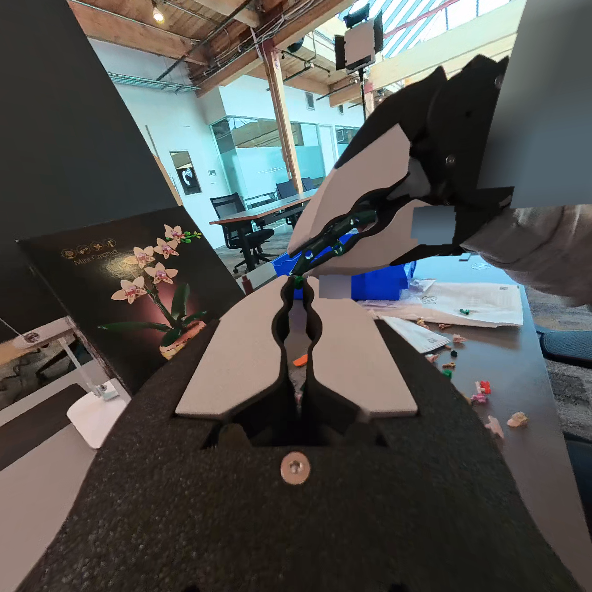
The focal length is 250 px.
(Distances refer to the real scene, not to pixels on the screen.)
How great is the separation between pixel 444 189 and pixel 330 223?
68 mm

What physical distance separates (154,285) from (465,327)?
0.449 metres

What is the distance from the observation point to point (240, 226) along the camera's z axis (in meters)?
2.665

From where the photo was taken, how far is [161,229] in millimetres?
343

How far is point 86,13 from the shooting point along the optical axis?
3066mm

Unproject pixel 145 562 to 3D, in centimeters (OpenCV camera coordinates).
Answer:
(-2.4, 4.2, 3.9)

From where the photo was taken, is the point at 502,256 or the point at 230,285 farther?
the point at 230,285

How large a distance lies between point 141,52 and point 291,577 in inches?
240.78

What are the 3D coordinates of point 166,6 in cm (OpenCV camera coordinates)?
(-174.3, -390.8, 334.8)

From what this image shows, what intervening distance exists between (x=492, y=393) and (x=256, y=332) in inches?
12.19

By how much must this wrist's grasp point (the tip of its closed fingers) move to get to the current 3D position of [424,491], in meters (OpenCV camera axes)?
(0.024, 0.045, -0.098)

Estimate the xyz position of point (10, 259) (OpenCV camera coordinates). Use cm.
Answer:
(-32.6, -4.2, 28.3)

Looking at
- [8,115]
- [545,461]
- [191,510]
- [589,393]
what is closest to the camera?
[191,510]

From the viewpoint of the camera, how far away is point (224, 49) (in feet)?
14.135

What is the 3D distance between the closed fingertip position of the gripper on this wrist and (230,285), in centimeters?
25.1

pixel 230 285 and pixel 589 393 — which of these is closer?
pixel 230 285

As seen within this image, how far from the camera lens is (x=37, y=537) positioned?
0.240m

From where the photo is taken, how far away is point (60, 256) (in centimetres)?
26.8

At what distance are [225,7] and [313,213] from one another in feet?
16.200

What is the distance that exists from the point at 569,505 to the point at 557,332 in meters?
0.341

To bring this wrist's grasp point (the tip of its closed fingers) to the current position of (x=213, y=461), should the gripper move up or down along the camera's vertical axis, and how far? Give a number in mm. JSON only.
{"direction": "down", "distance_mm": 43}

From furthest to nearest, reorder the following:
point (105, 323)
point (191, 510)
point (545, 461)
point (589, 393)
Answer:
point (589, 393), point (105, 323), point (545, 461), point (191, 510)

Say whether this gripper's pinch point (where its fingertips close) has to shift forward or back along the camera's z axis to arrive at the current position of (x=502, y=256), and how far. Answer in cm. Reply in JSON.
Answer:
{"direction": "forward", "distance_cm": 7.6}

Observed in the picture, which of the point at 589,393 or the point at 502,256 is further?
the point at 589,393

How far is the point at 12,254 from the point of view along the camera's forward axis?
28.5 cm

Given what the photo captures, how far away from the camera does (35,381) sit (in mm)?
1901

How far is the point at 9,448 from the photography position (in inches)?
14.07
